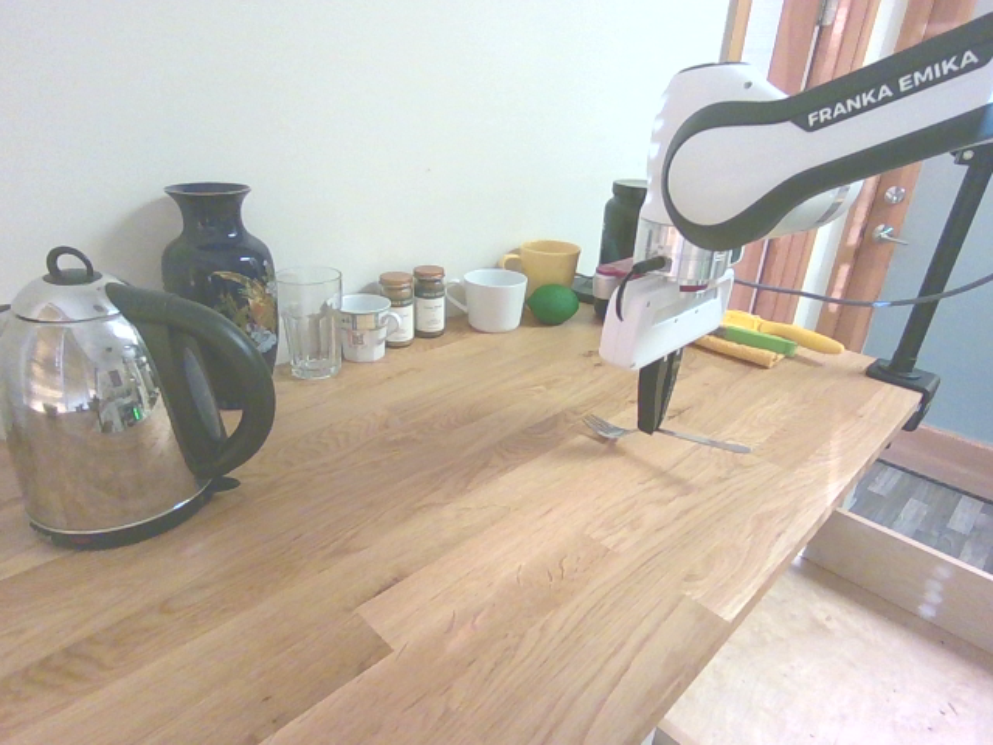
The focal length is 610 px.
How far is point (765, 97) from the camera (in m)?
0.480
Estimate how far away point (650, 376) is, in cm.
61.7
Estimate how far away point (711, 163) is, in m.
0.405
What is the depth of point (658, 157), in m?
0.530
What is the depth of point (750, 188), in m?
0.396
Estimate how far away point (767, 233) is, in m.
0.425
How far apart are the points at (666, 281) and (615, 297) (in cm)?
5.1
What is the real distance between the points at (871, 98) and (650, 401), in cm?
34.4
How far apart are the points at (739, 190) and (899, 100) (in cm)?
9.4
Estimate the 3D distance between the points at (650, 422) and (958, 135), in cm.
37.4
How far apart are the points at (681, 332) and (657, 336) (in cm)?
5.3
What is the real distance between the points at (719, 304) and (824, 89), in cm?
30.5
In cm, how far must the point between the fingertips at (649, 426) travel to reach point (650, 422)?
1.4
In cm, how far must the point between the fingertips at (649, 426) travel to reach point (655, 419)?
2.1
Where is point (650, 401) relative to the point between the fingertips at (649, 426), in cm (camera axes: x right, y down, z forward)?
-0.5, -2.8, -2.6
